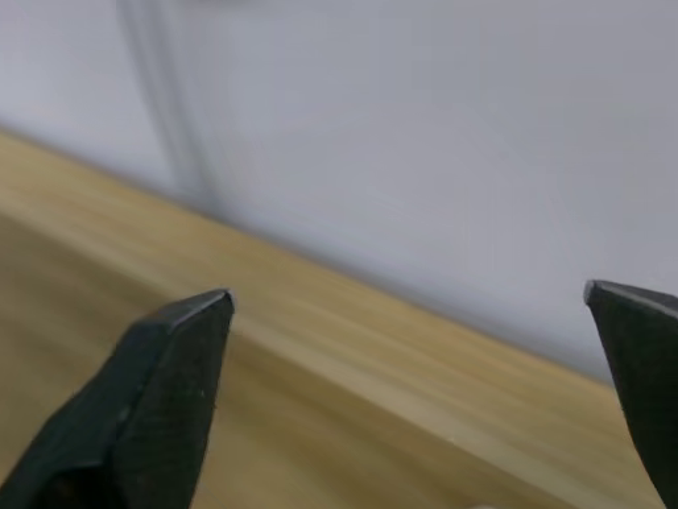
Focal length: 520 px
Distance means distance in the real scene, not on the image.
how far is it the point at (658,429) to the point at (181,489)
Answer:
About 7.1 cm.
How far away does the point at (211,398) sit from the point where this was shot?
Answer:
9.0 cm from the camera.
Depth estimate for the point at (44,455), please.
Answer:
Maybe 6.0 cm.
Find the depth of the point at (647,360).
Answer:
That's 7.8 cm.
